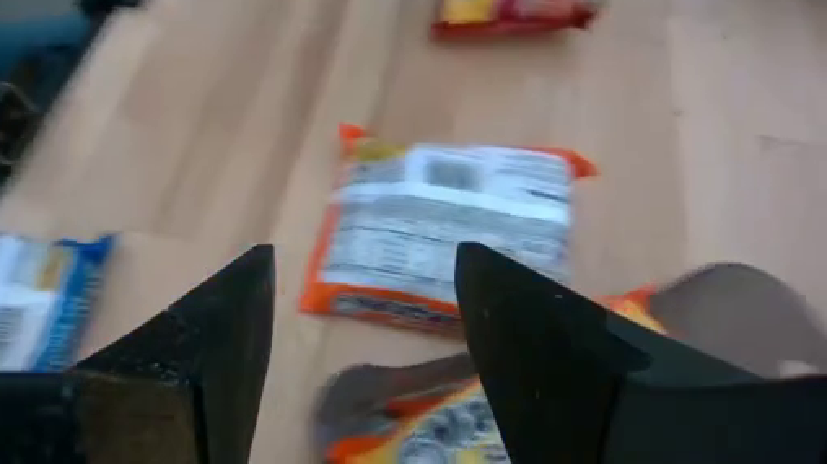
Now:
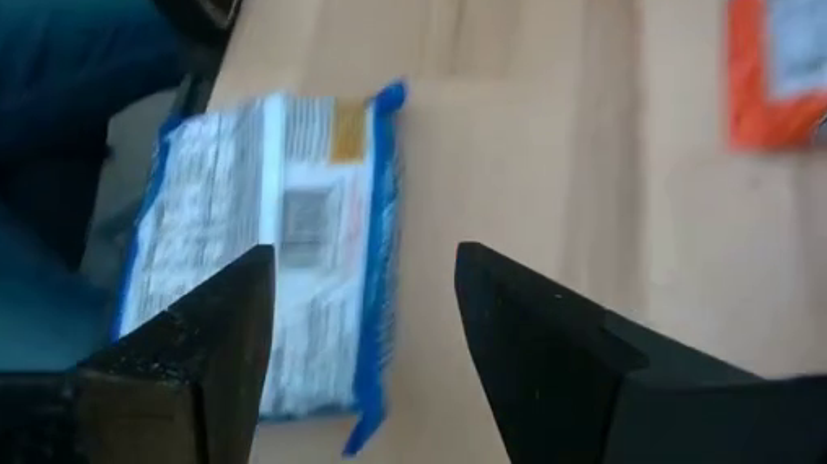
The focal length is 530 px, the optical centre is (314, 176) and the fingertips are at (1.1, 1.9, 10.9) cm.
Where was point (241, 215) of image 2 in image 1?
out of view
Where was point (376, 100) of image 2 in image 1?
[81, 251]
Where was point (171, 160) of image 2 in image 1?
out of view
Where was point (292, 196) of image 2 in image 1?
[1, 310]
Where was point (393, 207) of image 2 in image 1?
[70, 326]
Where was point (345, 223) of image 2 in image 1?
[32, 334]
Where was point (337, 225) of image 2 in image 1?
[26, 334]
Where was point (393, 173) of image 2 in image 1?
[80, 301]
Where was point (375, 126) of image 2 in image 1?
[75, 268]
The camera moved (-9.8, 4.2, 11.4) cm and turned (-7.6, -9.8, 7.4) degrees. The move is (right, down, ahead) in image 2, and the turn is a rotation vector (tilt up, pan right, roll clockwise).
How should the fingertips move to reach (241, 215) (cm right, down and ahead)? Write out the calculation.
Same point in image 1: out of view, so can't triangulate
Depth: about 19.4 cm
Right of the camera = (x - centre x) * depth / focal length = (241 - 314) * 19.4 / 530 = -2.7 cm
Down from the camera = (y - centre y) * depth / focal length = (215 - 176) * 19.4 / 530 = 1.4 cm
Offset = (right, down, depth) - fingertips = (-2.7, 1.4, 19.4) - (1.1, 1.9, 10.9) = (-3.8, -0.5, 8.5) cm
Between the fingers? no
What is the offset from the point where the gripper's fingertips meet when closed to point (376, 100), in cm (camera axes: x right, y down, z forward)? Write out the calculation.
Same point in image 1: (81, 251)
Lens distortion: small
Without the rotation = (81, 251) rotated by (7.6, 9.8, -7.4) degrees = (191, 200)
Parallax in x = 191 - 376 = -185 px
Pixels from centre = 191 - 314 = -123 px
Depth = (focal length * move right - pixels from centre * move ahead) / parallax = (530 * (-9.8) - (-123) * 11.4) / (-185) = (-5194 - (-1402.2)) / (-185) = -3791.8 / (-185) = 20.5 cm
Right of the camera = (x - centre x) * depth / focal length = (376 - 314) * 20.5 / 530 = 2.4 cm
Down from the camera = (y - centre y) * depth / focal length = (100 - 176) * 20.5 / 530 = -2.9 cm
Offset = (right, down, depth) - fingertips = (2.4, -2.9, 20.5) - (1.1, 1.9, 10.9) = (1.3, -4.8, 9.6) cm
Between the fingers? no
